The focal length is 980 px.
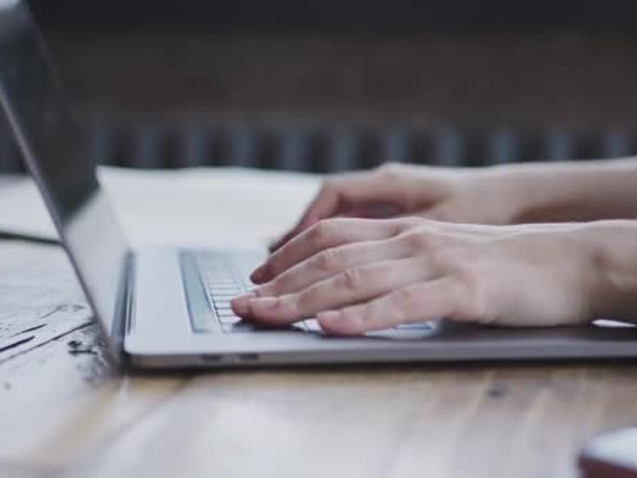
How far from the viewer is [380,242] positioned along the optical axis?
1.96 feet

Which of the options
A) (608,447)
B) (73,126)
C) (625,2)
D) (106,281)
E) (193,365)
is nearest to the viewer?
(608,447)

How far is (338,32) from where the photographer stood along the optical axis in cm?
215

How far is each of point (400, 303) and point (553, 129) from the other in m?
1.78

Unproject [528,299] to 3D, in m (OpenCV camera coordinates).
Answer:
(0.12, 0.03, 0.55)

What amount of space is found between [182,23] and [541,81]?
32.2 inches

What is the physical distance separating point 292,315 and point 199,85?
1823mm

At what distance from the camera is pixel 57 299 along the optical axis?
2.26ft

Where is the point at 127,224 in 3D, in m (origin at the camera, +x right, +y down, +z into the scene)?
(-0.22, -0.02, 1.11)

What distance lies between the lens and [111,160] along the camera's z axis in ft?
7.51

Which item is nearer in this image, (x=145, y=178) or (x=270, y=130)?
(x=145, y=178)

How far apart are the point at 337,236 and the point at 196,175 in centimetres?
87

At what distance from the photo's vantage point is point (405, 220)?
0.63 m

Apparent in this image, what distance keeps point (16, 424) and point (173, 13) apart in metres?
1.84

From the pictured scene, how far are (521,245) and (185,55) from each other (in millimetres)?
1816

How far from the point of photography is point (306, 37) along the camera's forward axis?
2.22m

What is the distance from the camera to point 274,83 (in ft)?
7.53

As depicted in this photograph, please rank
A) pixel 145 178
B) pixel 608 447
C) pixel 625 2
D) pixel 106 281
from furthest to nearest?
pixel 625 2, pixel 145 178, pixel 106 281, pixel 608 447

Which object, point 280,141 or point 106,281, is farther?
point 280,141

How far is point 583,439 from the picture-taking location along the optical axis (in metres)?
0.42

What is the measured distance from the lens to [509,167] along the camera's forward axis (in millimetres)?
931

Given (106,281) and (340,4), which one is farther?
(340,4)

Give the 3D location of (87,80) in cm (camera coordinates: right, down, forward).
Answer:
(-55, -37, 231)
